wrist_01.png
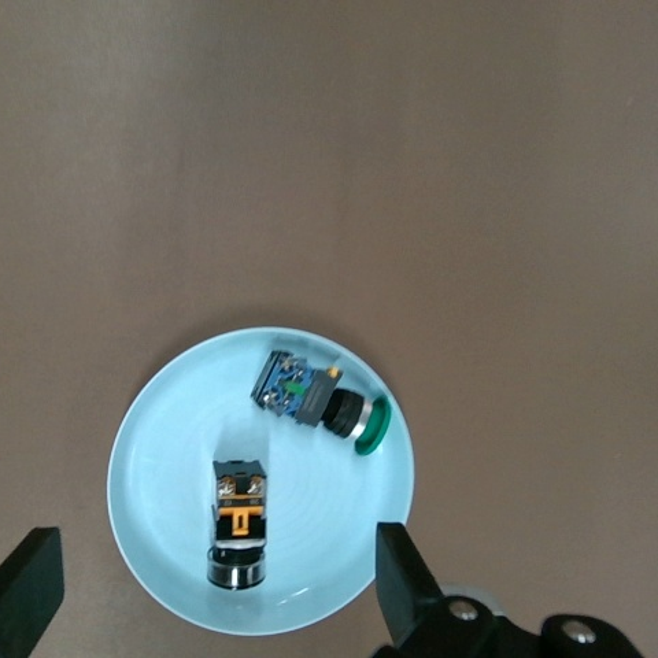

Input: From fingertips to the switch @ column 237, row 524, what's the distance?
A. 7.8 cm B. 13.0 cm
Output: B. 13.0 cm
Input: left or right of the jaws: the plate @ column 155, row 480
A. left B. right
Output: A. left
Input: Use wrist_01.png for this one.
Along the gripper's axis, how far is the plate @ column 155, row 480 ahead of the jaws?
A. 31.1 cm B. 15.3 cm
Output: B. 15.3 cm
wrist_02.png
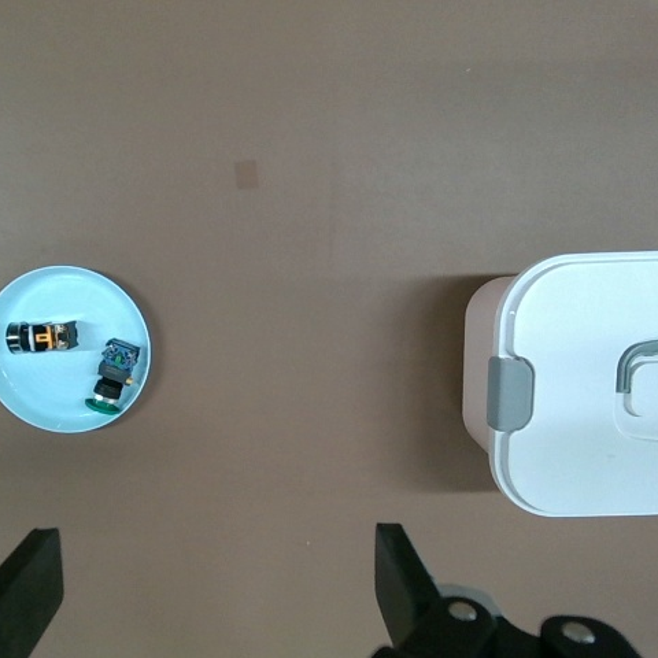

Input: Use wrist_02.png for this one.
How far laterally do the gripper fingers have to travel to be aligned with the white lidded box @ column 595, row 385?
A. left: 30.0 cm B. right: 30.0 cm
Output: B. right: 30.0 cm
